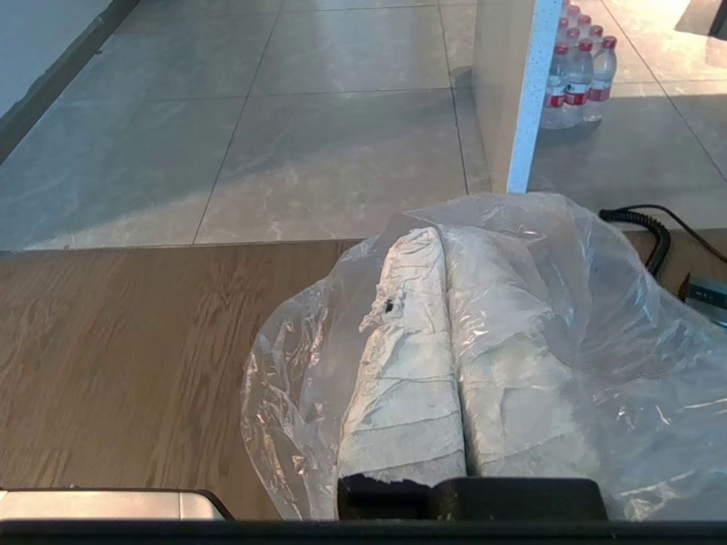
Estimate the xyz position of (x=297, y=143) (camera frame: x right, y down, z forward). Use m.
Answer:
(-0.171, -0.339, 1.294)

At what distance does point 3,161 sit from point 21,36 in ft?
1.272

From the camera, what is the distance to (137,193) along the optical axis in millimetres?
1208

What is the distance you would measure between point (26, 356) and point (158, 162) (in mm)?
574

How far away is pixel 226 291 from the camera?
984 mm

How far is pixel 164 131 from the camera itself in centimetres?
138.0

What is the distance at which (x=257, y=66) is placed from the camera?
62.55 inches

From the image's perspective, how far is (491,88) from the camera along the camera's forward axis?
3.537 ft

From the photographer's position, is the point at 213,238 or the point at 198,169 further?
the point at 198,169

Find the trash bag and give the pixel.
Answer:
(580, 355)

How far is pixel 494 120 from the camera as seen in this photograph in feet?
3.439

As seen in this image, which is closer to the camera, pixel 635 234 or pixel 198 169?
pixel 635 234

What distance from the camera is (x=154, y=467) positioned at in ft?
2.522

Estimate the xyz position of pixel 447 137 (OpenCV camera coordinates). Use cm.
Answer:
(21.9, -35.3, 125.8)

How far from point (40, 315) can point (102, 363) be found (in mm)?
199

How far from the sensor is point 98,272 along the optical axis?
1.048 m

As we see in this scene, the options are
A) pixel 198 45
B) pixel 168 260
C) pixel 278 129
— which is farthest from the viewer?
pixel 198 45

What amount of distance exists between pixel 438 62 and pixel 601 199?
740 mm
